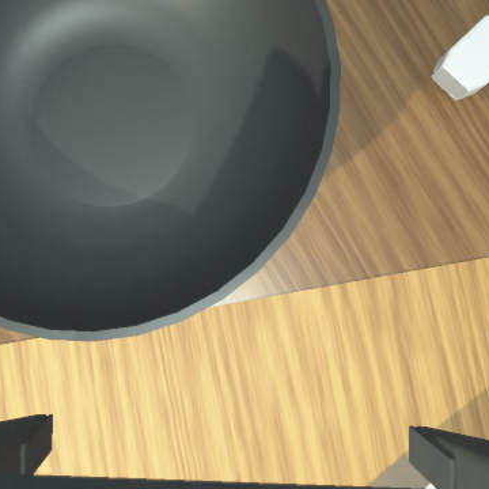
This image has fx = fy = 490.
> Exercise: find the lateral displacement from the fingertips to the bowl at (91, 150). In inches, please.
2.0 in to the left.
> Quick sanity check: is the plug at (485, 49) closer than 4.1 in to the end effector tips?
No.
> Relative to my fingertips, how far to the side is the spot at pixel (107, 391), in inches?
1.7 in to the left.
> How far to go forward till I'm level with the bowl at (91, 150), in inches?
1.6 in.
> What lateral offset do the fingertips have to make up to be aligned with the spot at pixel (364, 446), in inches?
2.0 in to the right.
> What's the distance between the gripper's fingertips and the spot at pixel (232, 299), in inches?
2.2 in.
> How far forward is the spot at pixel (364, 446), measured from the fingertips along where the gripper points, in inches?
1.3 in.
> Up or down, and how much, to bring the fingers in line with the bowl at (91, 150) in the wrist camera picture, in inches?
3.8 in up.
